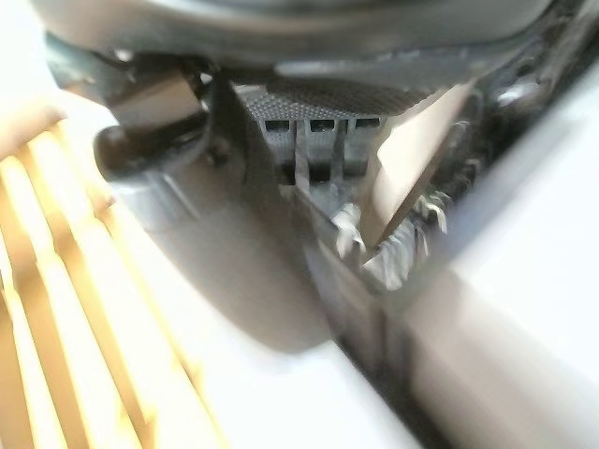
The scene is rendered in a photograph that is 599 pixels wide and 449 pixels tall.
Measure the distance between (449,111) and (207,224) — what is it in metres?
0.095

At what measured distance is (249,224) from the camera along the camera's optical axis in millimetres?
60

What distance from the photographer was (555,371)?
121 millimetres

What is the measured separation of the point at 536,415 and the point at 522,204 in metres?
0.114

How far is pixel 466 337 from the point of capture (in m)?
0.137

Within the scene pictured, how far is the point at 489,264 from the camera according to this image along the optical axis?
154 millimetres

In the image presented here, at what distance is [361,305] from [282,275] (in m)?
0.095

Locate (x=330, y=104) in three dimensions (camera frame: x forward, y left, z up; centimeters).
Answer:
(6.6, -0.7, 3.0)

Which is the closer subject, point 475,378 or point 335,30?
point 335,30

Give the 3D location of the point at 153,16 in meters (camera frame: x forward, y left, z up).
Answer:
(0.040, 0.021, 0.031)

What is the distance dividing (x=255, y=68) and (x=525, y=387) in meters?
0.158

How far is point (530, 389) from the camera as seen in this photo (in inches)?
4.69

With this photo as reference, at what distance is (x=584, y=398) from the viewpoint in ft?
0.375

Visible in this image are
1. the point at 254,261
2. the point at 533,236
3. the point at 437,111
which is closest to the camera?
the point at 254,261

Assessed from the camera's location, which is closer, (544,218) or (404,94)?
(404,94)

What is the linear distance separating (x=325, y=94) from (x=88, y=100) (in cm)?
4.3

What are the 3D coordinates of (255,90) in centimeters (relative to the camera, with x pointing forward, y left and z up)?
(6.1, 1.0, 3.1)

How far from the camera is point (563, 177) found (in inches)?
6.75

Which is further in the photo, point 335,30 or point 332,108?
point 332,108

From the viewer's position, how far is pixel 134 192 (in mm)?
45

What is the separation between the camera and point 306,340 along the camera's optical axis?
88 mm

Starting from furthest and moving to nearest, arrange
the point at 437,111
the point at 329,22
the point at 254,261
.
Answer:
the point at 437,111
the point at 254,261
the point at 329,22

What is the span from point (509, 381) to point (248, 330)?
12.0 cm
